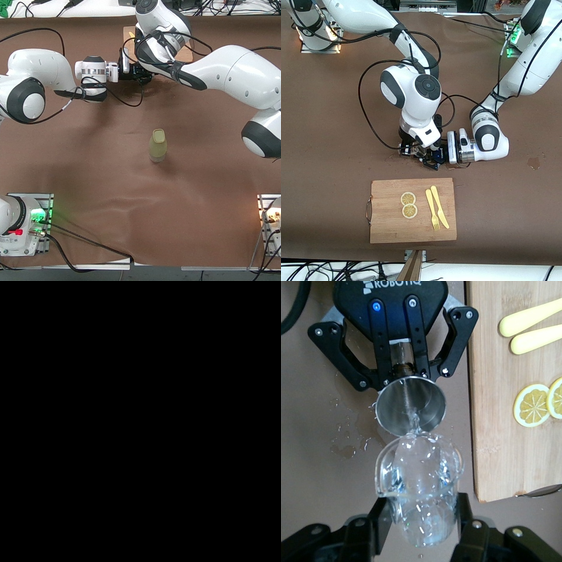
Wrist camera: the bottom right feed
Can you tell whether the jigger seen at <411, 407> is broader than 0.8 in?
yes
